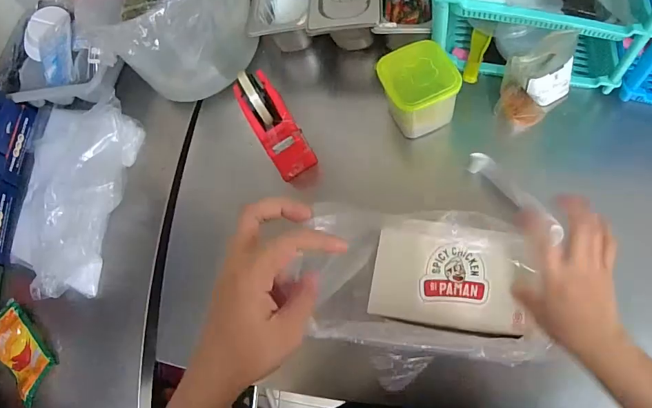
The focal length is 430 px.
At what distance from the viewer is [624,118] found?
0.575 m

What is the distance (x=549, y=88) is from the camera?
47.3 cm

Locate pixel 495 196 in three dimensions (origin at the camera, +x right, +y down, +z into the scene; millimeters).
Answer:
(233, -11, 556)

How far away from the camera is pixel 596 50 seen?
1.842 feet

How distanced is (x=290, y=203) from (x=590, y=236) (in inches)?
10.13

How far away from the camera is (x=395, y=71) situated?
0.534 metres

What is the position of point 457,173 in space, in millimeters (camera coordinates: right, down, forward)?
(198, -47, 625)

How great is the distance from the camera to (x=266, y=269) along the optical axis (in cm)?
26.5

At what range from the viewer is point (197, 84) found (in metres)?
0.648

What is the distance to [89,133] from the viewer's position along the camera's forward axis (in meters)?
0.676

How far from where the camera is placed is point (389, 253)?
0.454 m

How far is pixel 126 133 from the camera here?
0.679 metres

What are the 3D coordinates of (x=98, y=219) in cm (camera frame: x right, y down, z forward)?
(-39.1, 2.3, 65.1)

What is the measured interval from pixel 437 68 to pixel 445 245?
0.239 m
